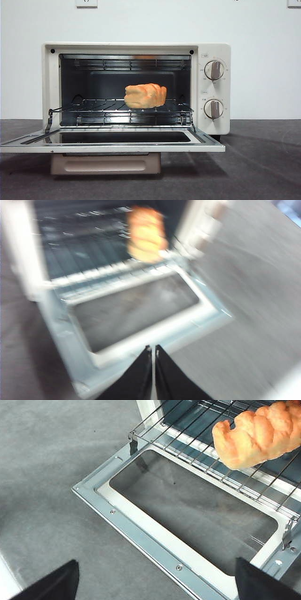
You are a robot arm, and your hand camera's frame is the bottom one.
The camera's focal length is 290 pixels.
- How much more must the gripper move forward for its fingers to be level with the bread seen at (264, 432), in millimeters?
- About 204 mm along the axis.
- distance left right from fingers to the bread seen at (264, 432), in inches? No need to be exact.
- From here, 4 in to the right.
